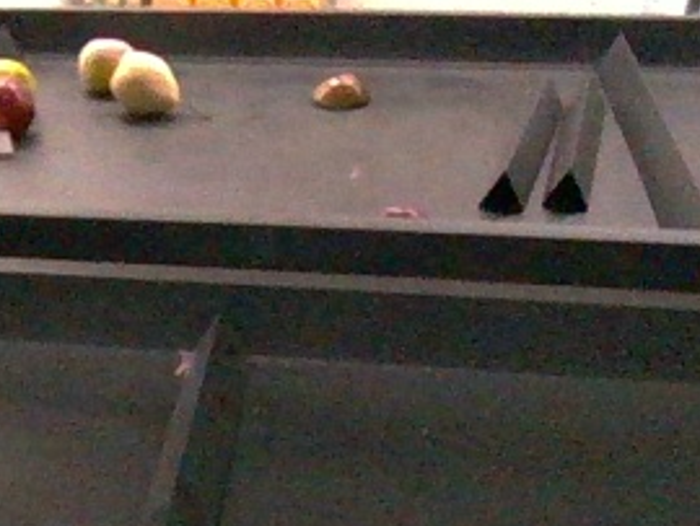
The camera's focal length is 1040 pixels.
The spot at pixel (317, 506): less than 40 cm from camera? Nope.
The spot at pixel (185, 467): less than 40 cm from camera? Nope.
The spot at pixel (239, 491): less than 50 cm from camera? Nope.
The spot at pixel (234, 441): less than 160 cm from camera? Yep.
